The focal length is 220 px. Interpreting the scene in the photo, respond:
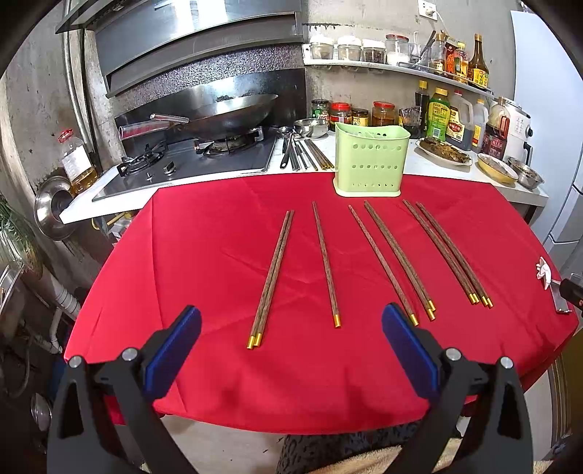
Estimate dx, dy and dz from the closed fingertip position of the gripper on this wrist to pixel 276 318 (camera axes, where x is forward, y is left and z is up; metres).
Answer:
(0.132, 0.018, -0.054)

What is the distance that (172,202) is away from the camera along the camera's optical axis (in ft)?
1.574

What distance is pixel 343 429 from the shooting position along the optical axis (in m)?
0.162

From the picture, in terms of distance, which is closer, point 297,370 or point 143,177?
point 297,370

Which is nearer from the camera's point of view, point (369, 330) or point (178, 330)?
point (178, 330)

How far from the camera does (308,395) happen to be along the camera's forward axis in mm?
192

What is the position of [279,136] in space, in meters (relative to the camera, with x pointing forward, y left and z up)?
(0.747, 0.042, 0.395)

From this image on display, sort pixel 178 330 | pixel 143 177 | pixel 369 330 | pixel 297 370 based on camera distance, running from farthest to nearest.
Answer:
pixel 143 177 > pixel 369 330 > pixel 297 370 > pixel 178 330

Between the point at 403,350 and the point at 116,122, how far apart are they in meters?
1.334

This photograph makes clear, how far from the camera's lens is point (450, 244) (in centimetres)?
31.6

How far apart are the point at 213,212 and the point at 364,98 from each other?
0.748 metres

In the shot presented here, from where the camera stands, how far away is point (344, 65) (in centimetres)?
54.1

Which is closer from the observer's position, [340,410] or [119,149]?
[340,410]

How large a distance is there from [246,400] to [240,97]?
2.947ft

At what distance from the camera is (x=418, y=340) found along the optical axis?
0.249ft

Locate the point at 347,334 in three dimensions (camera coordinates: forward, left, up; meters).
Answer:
(0.239, -0.065, -0.103)

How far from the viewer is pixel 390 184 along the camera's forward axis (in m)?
0.414

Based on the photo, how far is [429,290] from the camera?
0.874 feet

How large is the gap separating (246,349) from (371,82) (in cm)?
94.7

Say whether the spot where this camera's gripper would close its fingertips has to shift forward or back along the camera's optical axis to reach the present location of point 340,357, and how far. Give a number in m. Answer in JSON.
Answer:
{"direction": "forward", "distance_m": 0.090}

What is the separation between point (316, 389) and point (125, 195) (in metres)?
0.747

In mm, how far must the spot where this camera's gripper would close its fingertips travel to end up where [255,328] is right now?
140

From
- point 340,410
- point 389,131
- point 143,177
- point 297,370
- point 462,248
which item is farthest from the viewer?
point 143,177

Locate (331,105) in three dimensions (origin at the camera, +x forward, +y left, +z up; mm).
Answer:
(725, -153, 529)

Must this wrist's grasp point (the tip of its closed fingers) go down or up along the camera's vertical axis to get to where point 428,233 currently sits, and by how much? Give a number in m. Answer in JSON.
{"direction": "up", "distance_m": 0.055}

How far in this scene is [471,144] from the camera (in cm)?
67.1

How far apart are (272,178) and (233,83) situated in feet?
1.811
